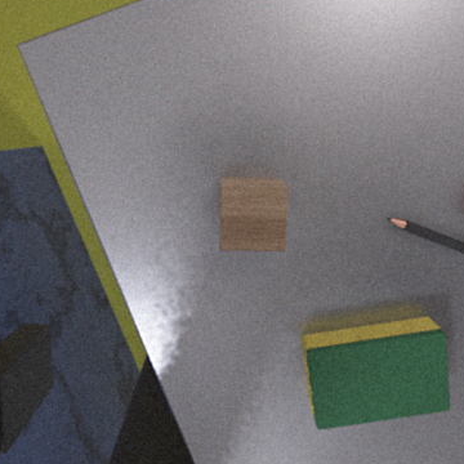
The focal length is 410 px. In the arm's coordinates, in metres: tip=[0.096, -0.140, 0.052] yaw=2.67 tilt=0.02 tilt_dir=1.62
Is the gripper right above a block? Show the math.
Block: at (253, 214)
Where the gripper would land: (242, 221)
Error right in the image ≈ 0.006 m
Error up in the image ≈ 0.005 m
Image right, in the arm's axes = (cos(yaw), sin(yaw)) = (cos(2.67), sin(2.67)) = (-0.891, 0.454)
Image up, in the arm's axes = (-sin(yaw), cos(yaw)) = (-0.454, -0.891)
Move = error right × image right + error up × image up = 0.006 × (-0.891, 0.454) + 0.005 × (-0.454, -0.891) = (-0.008, -0.002) m
Target = tip + move = (0.096, -0.140) + (-0.008, -0.002) = (0.088, -0.142) m
Length of the move = √((-0.008)² + (-0.002)²) = 0.008 m
Lined up (within 0.02 m)? 0.008 < 0.02, so yes
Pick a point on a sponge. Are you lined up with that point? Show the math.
Sponge: at (377, 373)
Where the gripper would land: (242, 221)
Error right in the image ≈ 0.099 m
Error up in the image ≈ -0.110 m
Image right, in the arm's axes = (cos(yaw), sin(yaw)) = (cos(2.67), sin(2.67)) = (-0.891, 0.454)
Image up, in the arm's axes = (-sin(yaw), cos(yaw)) = (-0.454, -0.891)
Move = error right × image right + error up × image up = 0.099 × (-0.891, 0.454) + (-0.110) × (-0.454, -0.891) = (-0.038, 0.143) m
Target = tip + move = (0.096, -0.140) + (-0.038, 0.143) = (0.058, 0.003) m
Length of the move = √((-0.038)² + 0.143²) = 0.148 m
Lined up (within 0.02 m)? 0.148 ≥ 0.02, so no
